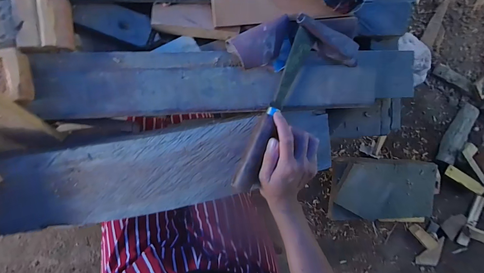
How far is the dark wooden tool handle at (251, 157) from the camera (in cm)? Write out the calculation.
Endpoints: (272, 116), (240, 192)
Physical size ≈ 12.6 cm
Size in the image = √((272 - 240)² + (192 - 116)²) = 82 px
Focal length ≈ 260 px
Distance = focal length · physical size / size in the image = 260 · 12.6 / 82 = 40.0 cm
